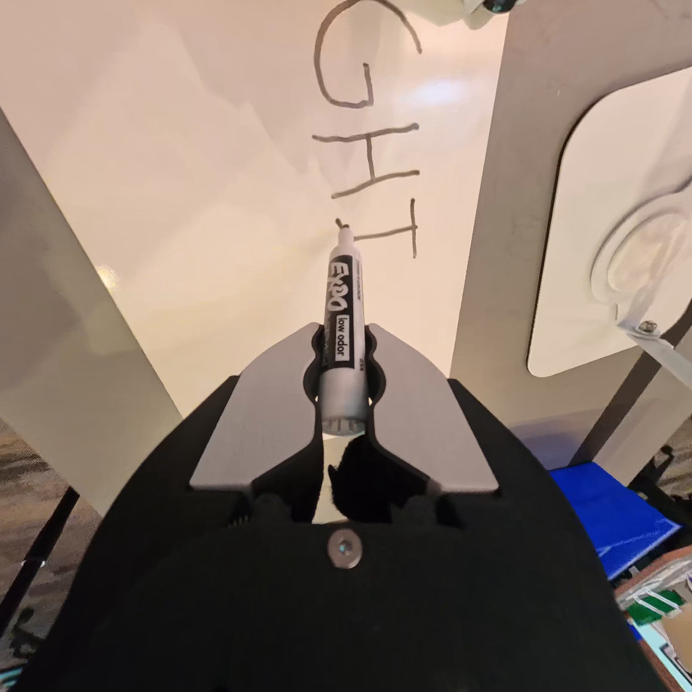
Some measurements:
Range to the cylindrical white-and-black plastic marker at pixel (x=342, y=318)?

11.3 cm

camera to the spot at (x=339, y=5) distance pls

12.6 cm

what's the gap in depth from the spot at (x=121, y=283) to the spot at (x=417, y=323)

6.4 cm

